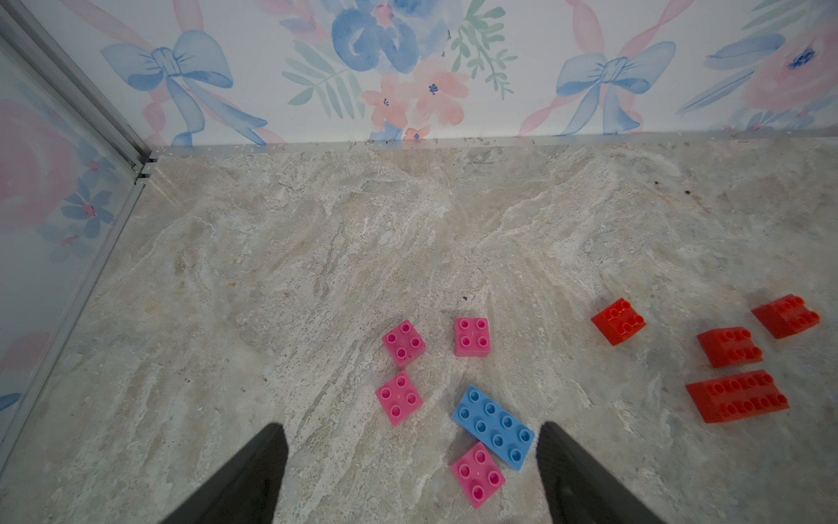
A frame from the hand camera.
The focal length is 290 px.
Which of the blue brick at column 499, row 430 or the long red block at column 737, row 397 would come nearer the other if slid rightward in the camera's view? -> The blue brick
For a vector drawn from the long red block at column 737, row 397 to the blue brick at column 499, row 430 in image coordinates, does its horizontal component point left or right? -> Left
